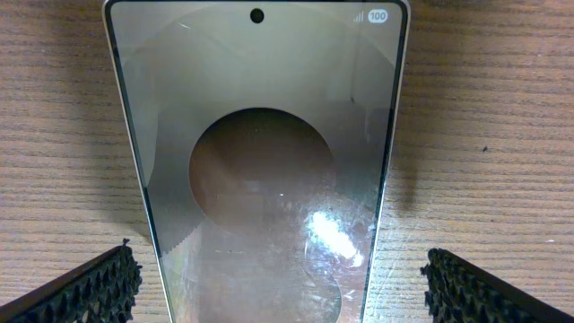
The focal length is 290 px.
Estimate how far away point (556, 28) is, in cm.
8.6
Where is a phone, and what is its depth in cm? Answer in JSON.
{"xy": [260, 81], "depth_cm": 8.2}
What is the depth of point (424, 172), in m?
0.103
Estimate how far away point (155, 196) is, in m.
0.093
